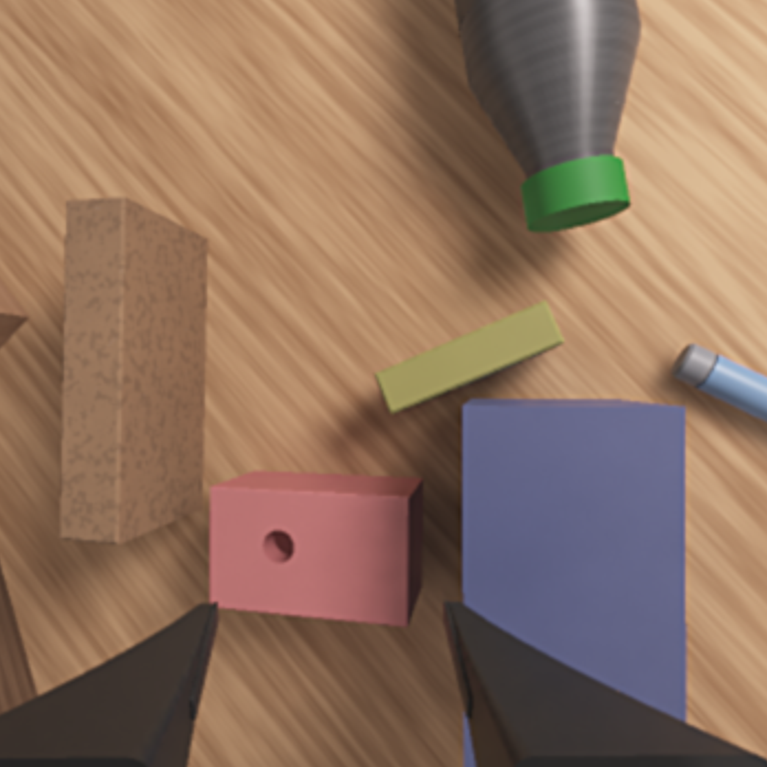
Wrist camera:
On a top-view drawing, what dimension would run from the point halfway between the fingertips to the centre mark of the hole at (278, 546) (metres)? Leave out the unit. 0.037
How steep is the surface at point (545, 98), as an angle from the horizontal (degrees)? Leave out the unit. 28
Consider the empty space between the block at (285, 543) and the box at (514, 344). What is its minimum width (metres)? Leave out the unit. 0.025
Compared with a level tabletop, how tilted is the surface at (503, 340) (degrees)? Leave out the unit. 0
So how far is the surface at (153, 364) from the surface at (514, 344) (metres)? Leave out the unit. 0.116
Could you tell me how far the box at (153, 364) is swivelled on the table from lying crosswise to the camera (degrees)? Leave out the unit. 89
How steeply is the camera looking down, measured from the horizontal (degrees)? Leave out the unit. 81
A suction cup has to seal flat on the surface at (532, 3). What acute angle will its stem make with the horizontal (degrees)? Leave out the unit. 76
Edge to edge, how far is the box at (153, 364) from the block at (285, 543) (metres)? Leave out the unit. 0.021
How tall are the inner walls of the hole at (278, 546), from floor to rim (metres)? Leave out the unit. 0.011
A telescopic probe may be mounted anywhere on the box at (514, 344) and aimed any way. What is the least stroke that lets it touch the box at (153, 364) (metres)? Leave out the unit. 0.075
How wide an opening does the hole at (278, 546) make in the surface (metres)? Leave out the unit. 0.011
